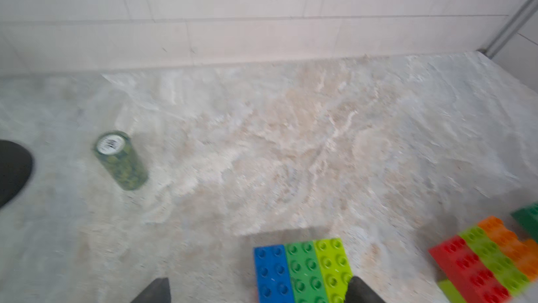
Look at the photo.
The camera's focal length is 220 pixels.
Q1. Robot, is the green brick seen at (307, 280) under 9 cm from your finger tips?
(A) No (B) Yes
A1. A

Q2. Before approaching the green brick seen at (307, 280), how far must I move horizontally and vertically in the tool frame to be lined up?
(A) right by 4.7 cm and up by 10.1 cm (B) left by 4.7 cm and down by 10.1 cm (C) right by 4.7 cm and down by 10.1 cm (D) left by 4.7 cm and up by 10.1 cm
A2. C

